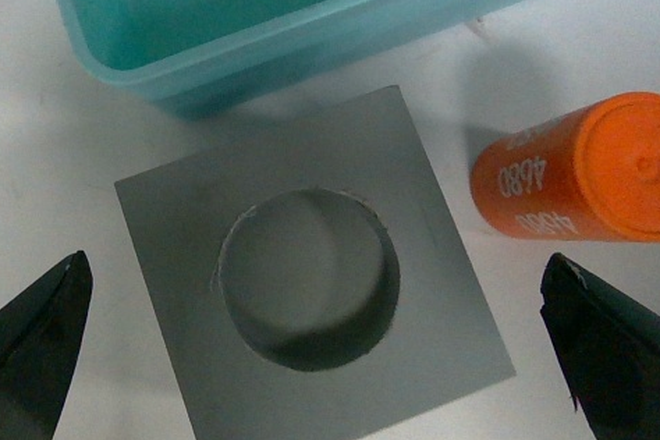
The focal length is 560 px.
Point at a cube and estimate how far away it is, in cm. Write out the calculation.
Position in the image: (311, 281)
Edge pixels: (259, 134), (365, 435)
Size in pixels = sqrt((365 - 259)**2 + (435 - 134)**2) = 319 px
Physical size ~ 8.6 cm
Distance = focal length * physical size / size in pixels = 560 * 8.6 / 319 = 15.1 cm
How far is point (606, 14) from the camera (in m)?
0.245
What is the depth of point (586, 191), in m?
0.157
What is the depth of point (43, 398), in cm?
8.4
